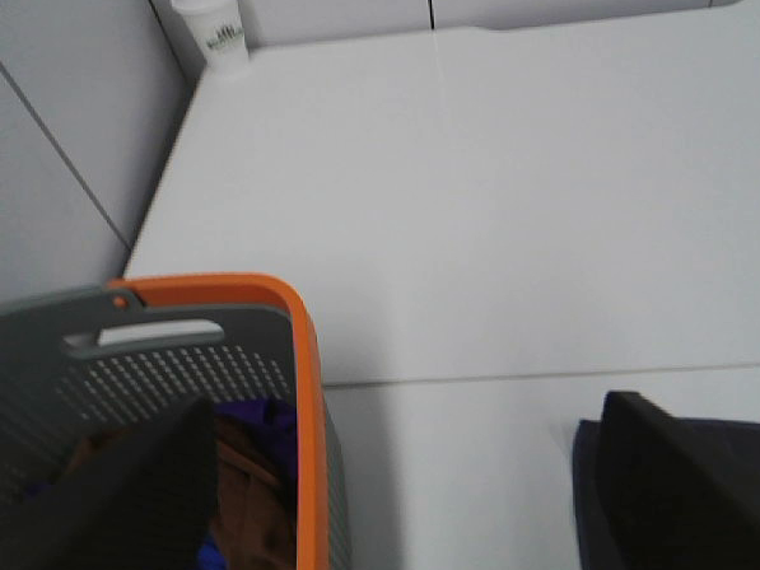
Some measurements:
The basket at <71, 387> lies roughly 17 in from the fingertips.
